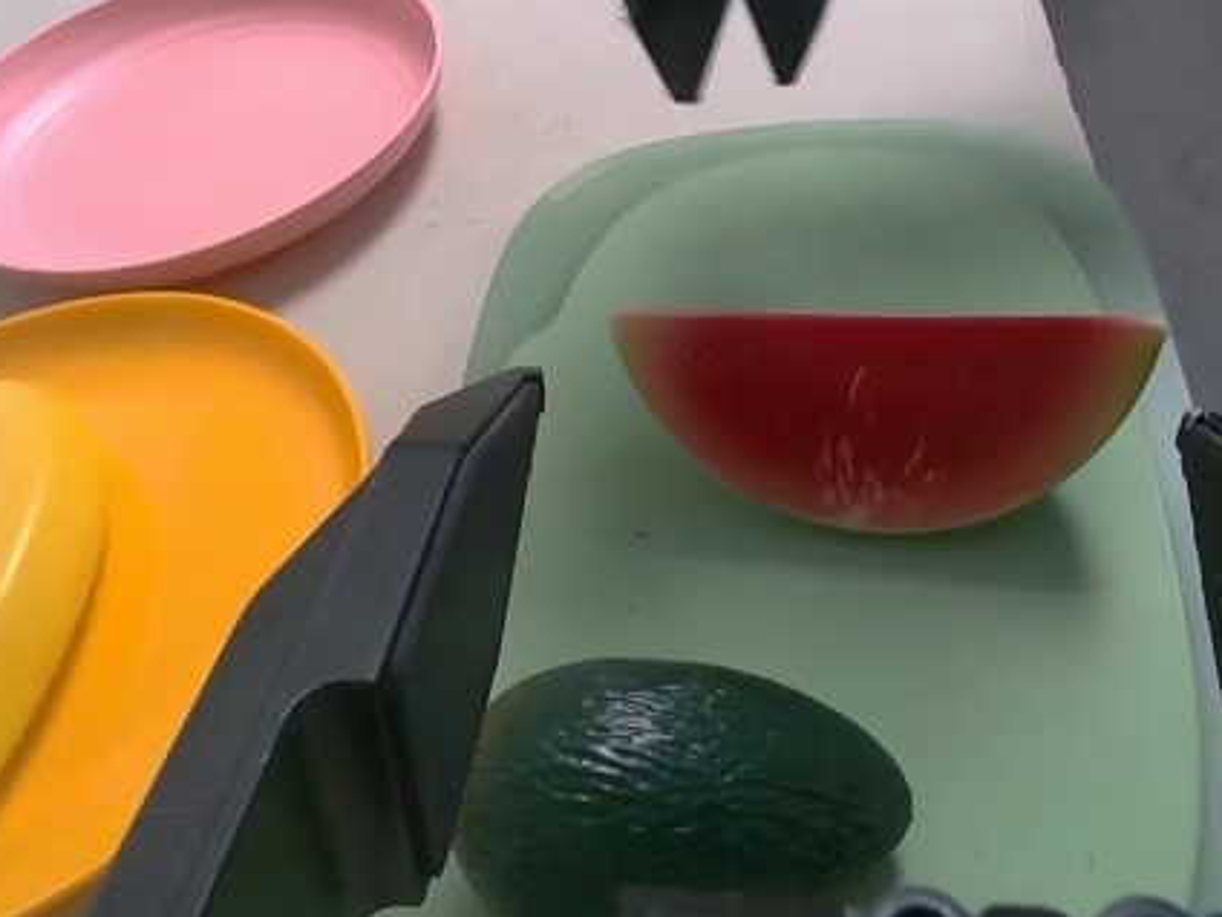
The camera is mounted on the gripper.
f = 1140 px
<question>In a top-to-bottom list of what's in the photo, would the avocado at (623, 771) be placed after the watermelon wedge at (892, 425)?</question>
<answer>yes</answer>
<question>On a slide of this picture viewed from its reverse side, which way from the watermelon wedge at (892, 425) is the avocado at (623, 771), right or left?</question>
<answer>right</answer>
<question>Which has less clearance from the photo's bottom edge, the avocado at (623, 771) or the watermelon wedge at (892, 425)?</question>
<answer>the avocado</answer>
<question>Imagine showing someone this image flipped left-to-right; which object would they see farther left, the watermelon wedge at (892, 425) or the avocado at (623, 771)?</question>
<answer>the watermelon wedge</answer>
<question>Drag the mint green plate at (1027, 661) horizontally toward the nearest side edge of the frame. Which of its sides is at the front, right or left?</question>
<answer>right</answer>
